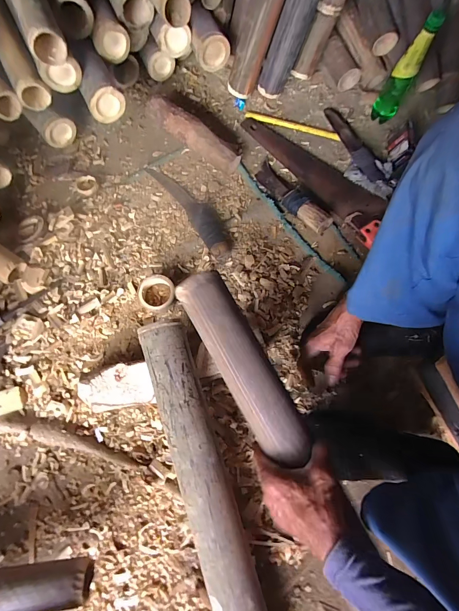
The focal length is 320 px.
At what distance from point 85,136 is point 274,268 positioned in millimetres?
575

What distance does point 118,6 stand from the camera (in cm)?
62.2

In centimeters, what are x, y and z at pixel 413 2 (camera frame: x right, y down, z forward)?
(44.2, -72.5, 75.5)

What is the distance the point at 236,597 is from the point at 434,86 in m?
1.12

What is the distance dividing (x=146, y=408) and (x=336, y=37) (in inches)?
38.91

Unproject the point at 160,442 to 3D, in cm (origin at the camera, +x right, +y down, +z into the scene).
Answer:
(-12.2, 24.3, 55.8)

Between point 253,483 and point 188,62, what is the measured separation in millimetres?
1013

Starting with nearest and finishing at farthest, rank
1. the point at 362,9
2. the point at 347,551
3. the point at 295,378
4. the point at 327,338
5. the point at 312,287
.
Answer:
the point at 347,551
the point at 327,338
the point at 295,378
the point at 312,287
the point at 362,9

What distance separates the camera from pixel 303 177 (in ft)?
2.44

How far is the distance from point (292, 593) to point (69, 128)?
3.263ft

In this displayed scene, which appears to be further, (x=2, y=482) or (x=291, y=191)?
(x=291, y=191)

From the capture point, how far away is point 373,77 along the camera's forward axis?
806 millimetres

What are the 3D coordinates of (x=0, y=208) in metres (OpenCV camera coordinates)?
(-0.495, -0.210, 0.682)

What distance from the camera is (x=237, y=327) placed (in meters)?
0.46

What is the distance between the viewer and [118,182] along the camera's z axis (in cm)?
73.4

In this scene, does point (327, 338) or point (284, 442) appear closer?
point (284, 442)

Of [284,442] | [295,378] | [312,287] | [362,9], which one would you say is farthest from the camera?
[362,9]

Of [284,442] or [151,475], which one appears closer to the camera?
[284,442]

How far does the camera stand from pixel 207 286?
461mm

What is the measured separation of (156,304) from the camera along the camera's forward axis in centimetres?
64.1

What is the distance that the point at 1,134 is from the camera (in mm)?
723

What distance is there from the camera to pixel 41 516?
52.2cm

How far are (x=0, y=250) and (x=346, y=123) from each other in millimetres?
833
